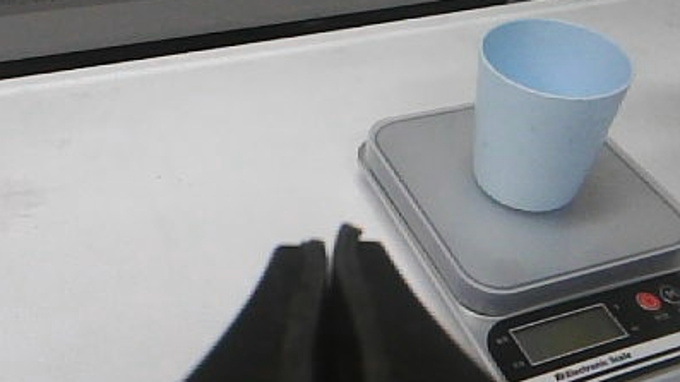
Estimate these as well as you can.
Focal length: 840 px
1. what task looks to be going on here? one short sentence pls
It looks like a cup is being placed on or picked up from a kitchen scale.
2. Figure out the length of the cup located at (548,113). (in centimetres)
10.2 cm.
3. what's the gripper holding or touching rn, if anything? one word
Nothing
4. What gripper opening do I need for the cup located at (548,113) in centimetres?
6.6 cm.
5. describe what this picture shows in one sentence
A light blue cup sits on a gray electronic scale on a white surface, with dark gripper fingers visible at the bottom of the frame.
